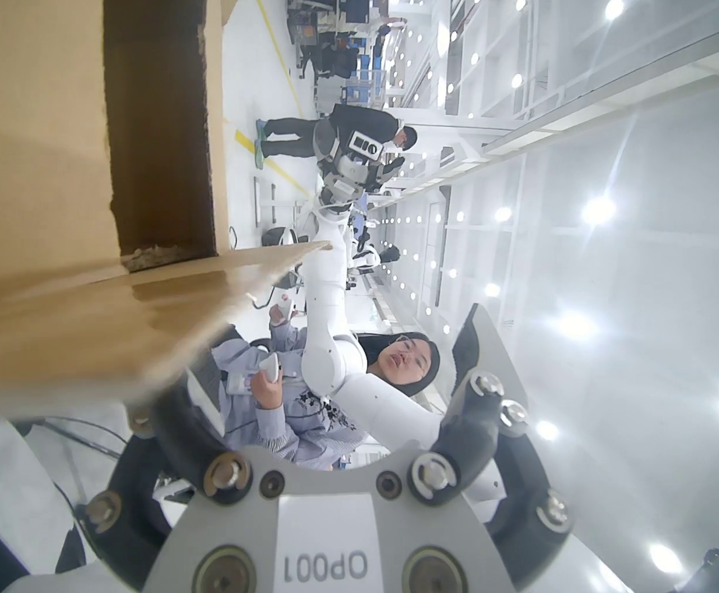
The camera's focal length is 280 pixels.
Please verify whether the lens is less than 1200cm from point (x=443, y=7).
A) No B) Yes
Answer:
B
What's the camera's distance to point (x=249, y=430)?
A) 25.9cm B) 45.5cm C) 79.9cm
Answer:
C
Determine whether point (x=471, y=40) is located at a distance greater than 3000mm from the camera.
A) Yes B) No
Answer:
A
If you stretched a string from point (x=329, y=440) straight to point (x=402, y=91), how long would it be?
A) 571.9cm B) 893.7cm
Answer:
B
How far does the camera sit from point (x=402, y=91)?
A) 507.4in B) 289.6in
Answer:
B
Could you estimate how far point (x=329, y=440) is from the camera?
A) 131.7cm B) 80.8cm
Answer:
B
